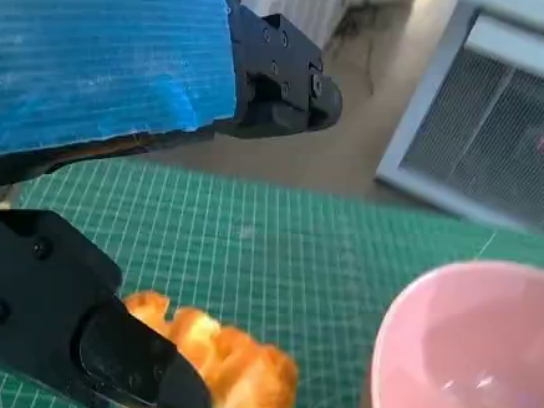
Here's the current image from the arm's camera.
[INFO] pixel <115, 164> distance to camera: 416 mm.
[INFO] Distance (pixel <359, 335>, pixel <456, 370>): 65 mm.
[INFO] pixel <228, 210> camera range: 407 mm.
